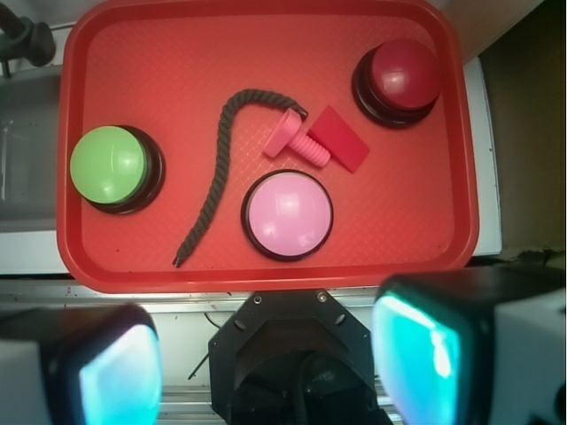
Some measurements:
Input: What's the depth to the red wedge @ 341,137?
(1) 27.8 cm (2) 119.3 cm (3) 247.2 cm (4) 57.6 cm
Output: 1
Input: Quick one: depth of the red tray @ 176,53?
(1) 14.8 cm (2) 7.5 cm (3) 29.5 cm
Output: 3
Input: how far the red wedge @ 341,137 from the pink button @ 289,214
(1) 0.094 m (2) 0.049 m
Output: 1
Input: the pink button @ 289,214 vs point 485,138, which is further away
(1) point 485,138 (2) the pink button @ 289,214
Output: 1
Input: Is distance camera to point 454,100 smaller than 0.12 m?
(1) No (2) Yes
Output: 1
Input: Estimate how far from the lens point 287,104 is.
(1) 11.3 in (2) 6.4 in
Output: 1
